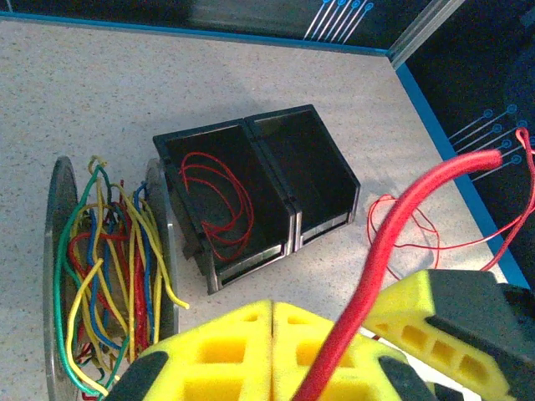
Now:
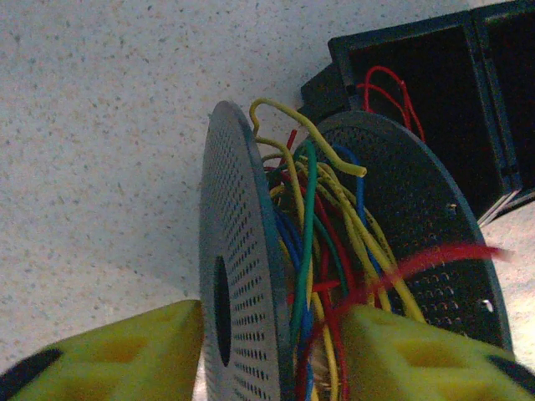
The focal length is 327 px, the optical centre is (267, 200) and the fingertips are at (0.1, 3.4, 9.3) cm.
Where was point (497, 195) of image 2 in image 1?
[287, 216]
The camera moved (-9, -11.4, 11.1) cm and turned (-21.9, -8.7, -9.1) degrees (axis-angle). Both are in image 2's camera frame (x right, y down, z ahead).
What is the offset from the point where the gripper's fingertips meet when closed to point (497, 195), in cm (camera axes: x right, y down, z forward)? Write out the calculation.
Match in image 1: (287, 216)
Lens distortion: small
With the camera's turn undone = (287, 216) rotated by (21.9, 8.7, 9.1) degrees = (348, 94)
Disparity in x = 348 - 497 = -149 px
Pixels from centre = 348 - 267 = 81 px
Depth = (focal length · move right - pixels from centre · move ahead) / disparity = (327 · (-9) - 81 · 11.1) / (-149) = (-2943 - 899.1) / (-149) = -3842.1 / (-149) = 25.8 cm
Right of the camera ≈ 18.5 cm
Down from the camera ≈ -0.4 cm
Offset = (right, down, depth) - fingertips = (18.5, -0.4, 25.8) - (0.1, 3.4, 9.3) = (18.4, -3.8, 16.5) cm
Between the fingers? no
